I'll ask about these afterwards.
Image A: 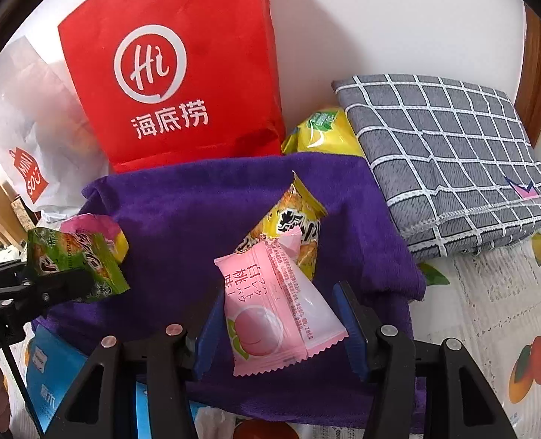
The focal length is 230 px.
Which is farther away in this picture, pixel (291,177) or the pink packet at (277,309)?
Pixel (291,177)
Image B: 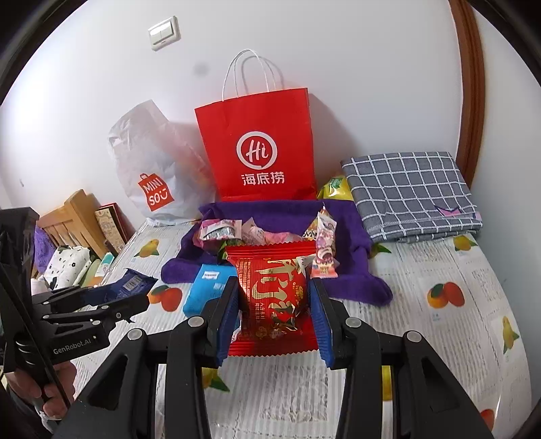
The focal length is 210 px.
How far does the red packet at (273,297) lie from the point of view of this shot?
0.104m
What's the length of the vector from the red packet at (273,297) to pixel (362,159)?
0.457m
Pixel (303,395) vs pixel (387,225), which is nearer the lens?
Pixel (303,395)
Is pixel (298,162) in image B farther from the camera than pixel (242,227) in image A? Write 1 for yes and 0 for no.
1
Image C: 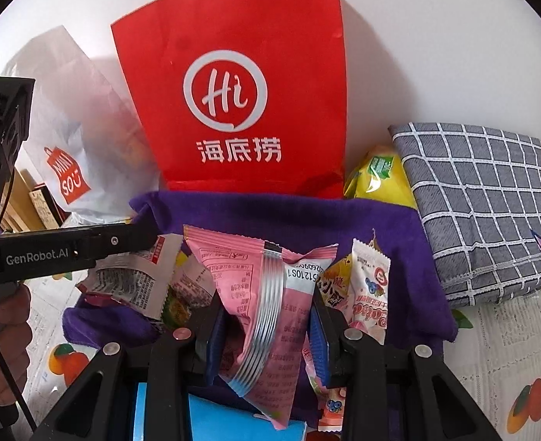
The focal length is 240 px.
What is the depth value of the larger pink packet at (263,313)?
0.086m
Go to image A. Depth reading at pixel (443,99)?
0.205m
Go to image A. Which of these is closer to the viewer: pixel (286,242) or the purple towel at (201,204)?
Pixel (286,242)
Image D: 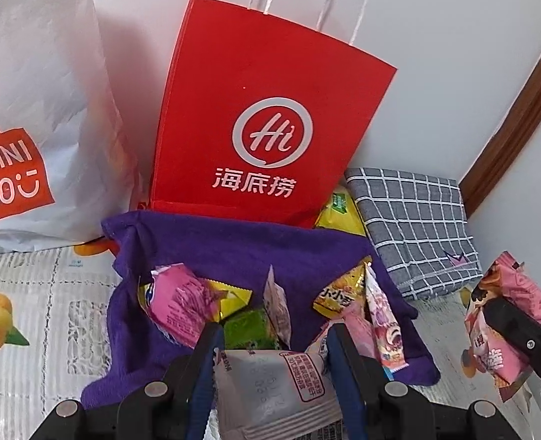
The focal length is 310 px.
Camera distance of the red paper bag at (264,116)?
0.293m
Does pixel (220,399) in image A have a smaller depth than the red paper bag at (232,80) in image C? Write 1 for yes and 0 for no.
1
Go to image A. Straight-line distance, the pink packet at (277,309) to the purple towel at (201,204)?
0.164m
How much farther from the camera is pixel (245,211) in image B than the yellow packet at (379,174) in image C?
0.228m
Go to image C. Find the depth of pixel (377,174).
0.254m
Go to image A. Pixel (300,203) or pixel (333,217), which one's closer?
Pixel (300,203)
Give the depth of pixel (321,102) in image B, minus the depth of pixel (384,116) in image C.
0.130m
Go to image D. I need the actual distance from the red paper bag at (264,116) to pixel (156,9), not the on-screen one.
0.186m
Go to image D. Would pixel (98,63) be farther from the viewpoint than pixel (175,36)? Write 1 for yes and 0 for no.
0
